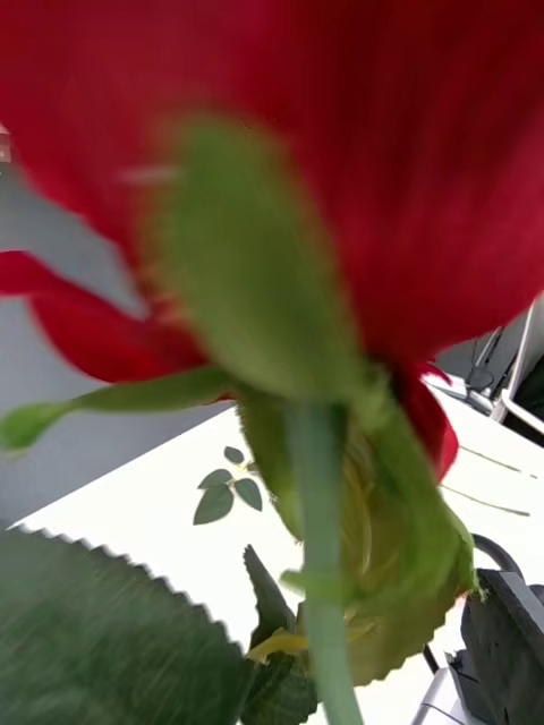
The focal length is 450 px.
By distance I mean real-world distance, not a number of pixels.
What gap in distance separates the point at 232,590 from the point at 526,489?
54.5cm

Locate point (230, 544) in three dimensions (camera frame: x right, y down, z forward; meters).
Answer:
(-0.049, 0.230, 0.559)

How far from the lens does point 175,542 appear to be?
544 millimetres

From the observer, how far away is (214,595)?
1.635ft

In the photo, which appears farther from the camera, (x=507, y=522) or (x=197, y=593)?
(x=507, y=522)

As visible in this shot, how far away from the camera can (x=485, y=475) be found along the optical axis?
77.0cm

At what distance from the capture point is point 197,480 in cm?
63.7

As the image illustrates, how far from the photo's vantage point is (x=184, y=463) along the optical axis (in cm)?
65.9

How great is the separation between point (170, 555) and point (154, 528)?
0.143ft

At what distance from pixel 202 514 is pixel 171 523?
4.2 centimetres

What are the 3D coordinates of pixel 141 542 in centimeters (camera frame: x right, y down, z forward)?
(-15.5, 21.7, 53.3)

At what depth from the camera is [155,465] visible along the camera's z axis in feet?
2.114

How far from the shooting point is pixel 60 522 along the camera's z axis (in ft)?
1.737

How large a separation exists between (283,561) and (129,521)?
0.654ft

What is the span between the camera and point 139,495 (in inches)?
23.31
